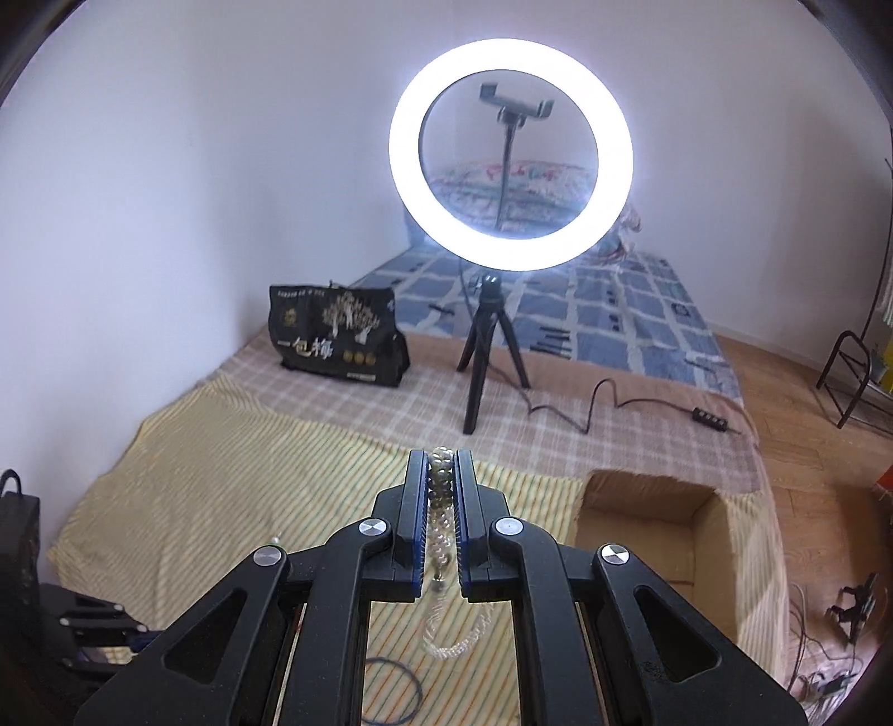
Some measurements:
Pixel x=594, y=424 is 0.0cm above the bed.
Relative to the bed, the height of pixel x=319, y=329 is 8.1cm.
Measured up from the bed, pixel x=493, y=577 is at 25.0cm.
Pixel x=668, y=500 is 4.0cm above the bed.
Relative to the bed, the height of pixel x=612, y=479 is 5.5cm.
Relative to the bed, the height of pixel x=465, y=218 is 25.8cm.
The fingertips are 22.0cm off the bed.
